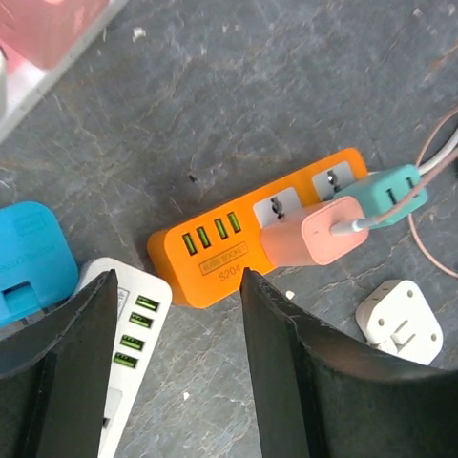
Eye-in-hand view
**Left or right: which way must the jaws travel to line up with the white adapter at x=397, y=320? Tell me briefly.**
Right.

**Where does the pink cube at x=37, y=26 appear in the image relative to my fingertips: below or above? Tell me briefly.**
In the image, the pink cube at x=37, y=26 is above the fingertips.

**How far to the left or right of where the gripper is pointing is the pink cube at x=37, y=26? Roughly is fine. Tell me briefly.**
6 cm to the left, more or less.

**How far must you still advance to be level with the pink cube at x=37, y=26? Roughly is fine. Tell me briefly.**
It's 10 cm.

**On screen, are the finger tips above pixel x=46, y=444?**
Yes.

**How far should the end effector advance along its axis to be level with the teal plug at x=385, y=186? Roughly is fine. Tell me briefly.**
8 cm or so.

